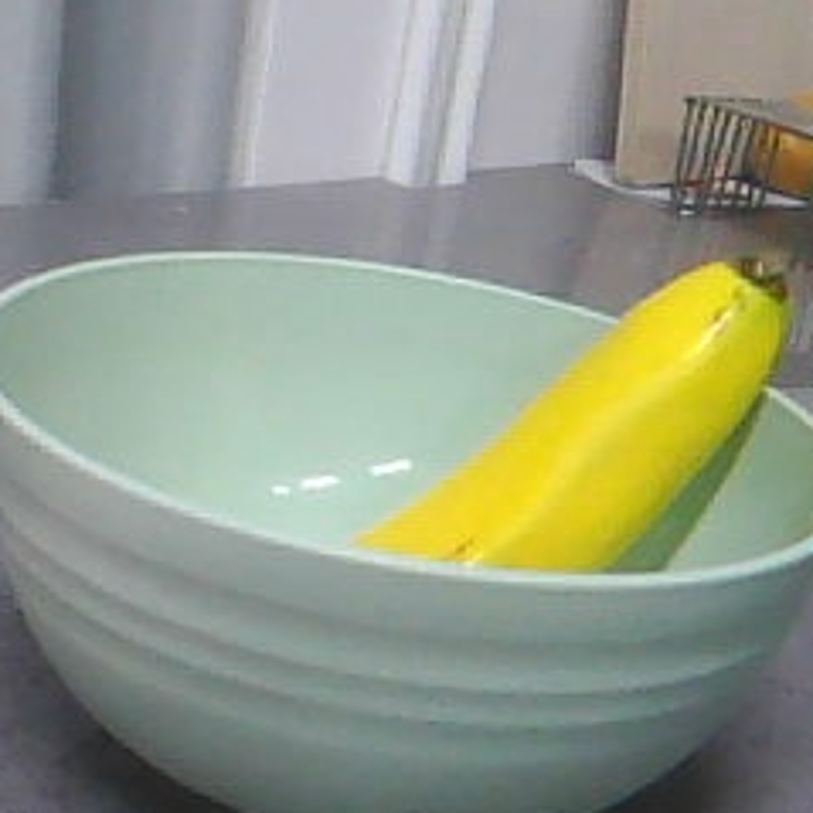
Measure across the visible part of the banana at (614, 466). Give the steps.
Physical size ≈ 4.2 cm
Edge pixels: (548, 387), (655, 515)
Apparent size = √((655 - 548)² + (515 - 387)²) = 167 px
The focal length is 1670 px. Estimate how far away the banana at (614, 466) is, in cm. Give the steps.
Distance from the camera = focal length · physical size / apparent size = 1670 · 4.2 / 167 = 42.0 cm
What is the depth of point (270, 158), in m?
0.936
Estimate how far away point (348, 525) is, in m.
0.467
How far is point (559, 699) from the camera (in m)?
0.311
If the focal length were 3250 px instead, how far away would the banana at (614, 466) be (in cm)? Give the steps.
Distance from the camera = focal length · physical size / apparent size = 3250 · 4.2 / 167 = 81.7 cm
